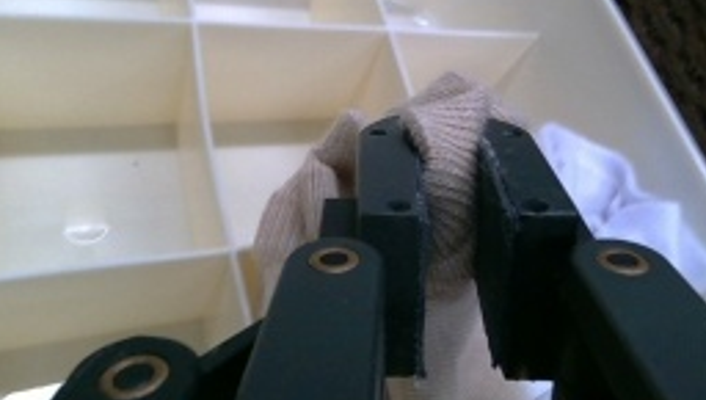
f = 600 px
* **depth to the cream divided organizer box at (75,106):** 0.172m.
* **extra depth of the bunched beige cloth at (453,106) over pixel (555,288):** 0.027m.
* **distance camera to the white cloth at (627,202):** 0.155m.
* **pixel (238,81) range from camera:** 0.180m.
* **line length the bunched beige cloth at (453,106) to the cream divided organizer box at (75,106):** 0.117m.
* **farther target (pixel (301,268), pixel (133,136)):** Pixel (133,136).
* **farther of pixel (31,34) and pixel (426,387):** Pixel (31,34).
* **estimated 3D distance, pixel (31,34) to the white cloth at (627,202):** 0.155m.
